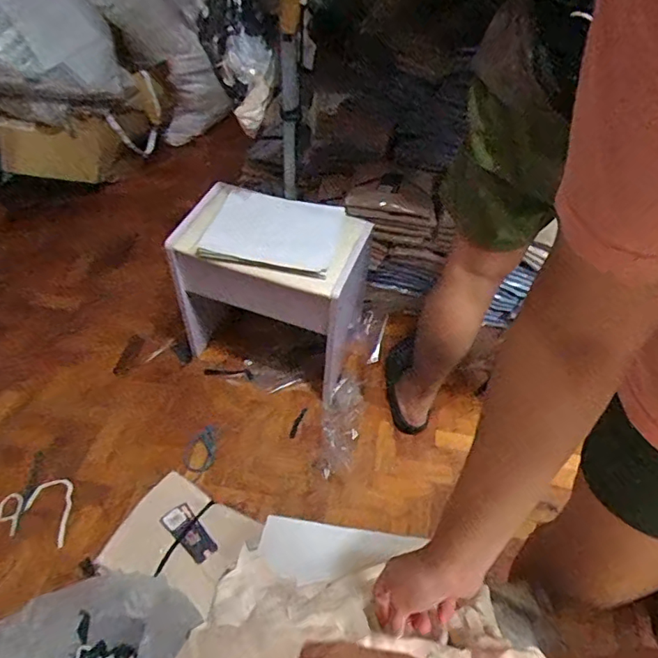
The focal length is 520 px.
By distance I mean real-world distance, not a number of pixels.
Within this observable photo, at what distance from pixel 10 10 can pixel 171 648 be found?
1377 mm

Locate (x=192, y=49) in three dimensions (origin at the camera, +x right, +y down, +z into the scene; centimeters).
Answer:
(-44.0, -90.2, 169.1)

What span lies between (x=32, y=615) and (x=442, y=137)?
1.370 meters

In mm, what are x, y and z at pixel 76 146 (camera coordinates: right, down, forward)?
(-787, -570, 1629)

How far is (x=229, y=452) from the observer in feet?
3.966

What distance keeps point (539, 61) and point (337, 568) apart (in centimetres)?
69.0

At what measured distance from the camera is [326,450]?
1167 millimetres

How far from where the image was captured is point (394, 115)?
1.363m

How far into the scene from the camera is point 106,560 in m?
0.925

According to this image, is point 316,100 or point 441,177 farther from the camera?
point 441,177

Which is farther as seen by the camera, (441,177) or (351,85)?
(441,177)

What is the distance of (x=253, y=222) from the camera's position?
109.7 cm

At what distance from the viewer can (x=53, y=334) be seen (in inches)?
54.02

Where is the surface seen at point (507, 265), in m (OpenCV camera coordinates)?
(0.327, -0.117, 0.957)

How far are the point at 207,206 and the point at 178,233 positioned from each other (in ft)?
0.292

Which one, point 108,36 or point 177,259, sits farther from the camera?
point 108,36

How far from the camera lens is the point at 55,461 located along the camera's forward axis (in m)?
1.139

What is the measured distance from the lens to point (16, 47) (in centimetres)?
133.8

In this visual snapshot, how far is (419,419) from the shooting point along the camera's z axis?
1228 mm

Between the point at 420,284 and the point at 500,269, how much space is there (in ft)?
1.621

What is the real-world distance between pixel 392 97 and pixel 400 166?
0.173 m

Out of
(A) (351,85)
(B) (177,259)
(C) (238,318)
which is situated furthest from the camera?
(C) (238,318)

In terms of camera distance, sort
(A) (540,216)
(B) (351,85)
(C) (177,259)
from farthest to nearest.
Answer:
1. (B) (351,85)
2. (C) (177,259)
3. (A) (540,216)
